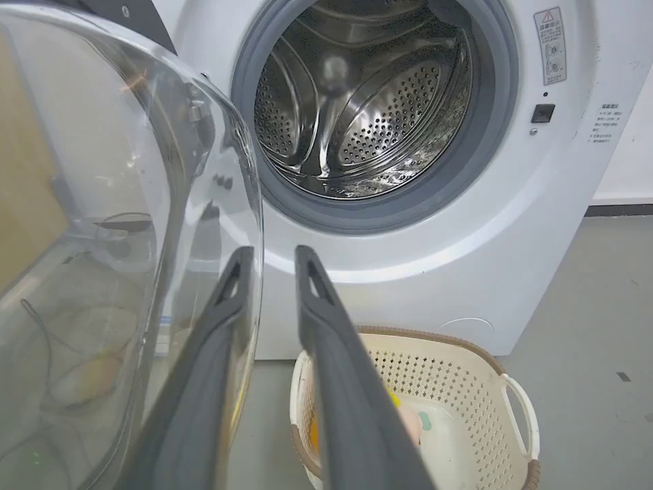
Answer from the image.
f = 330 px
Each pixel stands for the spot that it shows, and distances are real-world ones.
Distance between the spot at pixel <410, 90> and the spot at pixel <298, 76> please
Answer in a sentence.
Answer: The segment joining the spot at pixel <410, 90> and the spot at pixel <298, 76> has a length of 23.3 centimetres.
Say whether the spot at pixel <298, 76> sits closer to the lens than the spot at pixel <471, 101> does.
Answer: no
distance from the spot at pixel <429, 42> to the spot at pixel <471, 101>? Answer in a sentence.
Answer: The real-world distance between the spot at pixel <429, 42> and the spot at pixel <471, 101> is approximately 28.6 centimetres.
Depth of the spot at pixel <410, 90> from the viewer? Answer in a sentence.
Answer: The distance from the camera to the spot at pixel <410, 90> is 68.6 centimetres.
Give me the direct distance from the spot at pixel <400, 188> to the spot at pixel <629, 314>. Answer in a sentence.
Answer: The direct distance between the spot at pixel <400, 188> and the spot at pixel <629, 314> works out to 68.8 centimetres.
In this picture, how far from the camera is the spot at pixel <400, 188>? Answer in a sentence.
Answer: The z-distance from the camera to the spot at pixel <400, 188> is 50.7 centimetres.
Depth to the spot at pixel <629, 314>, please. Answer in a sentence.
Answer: From the viewpoint of this photo, the spot at pixel <629, 314> is 80.8 centimetres away.
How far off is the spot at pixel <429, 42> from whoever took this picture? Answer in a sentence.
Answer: From the lens, the spot at pixel <429, 42> is about 63.3 centimetres away.
